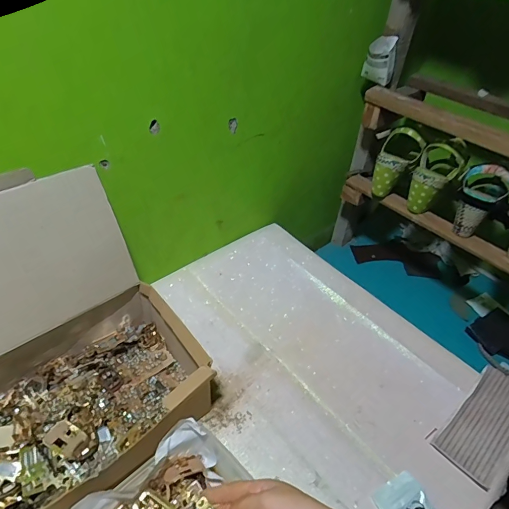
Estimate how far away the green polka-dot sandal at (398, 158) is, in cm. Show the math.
Edges: (413, 128), (374, 197)
Actual span ≈ 16.3 cm
Span in pixels = sqrt((413 - 374)^2 + (197 - 128)^2) = 79 px
Focal length ≈ 380 px
Distance from the camera = focal length * actual span / span in pixels = 380 * 16.3 / 79 = 78.4 cm
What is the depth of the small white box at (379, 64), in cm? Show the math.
Edges: (388, 35), (374, 83)
Actual span ≈ 10.1 cm
Span in pixels = sqrt((388 - 374)^2 + (83 - 35)^2) = 50 px
Distance from the camera = focal length * actual span / span in pixels = 380 * 10.1 / 50 = 76.8 cm
